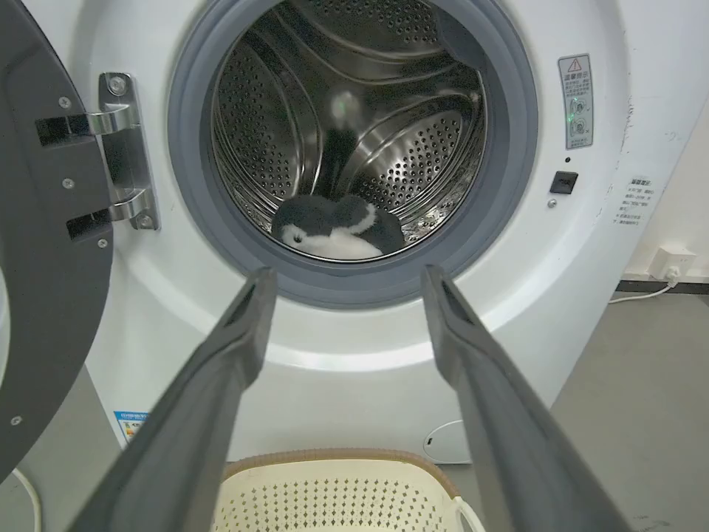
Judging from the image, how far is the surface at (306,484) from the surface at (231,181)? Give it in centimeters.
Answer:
38.1
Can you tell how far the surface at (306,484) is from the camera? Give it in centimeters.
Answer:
45.5
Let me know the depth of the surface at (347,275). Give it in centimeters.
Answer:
45.6
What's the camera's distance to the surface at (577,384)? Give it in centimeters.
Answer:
76.2
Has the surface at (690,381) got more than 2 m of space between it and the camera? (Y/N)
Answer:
N.
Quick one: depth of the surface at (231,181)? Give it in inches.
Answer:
16.3
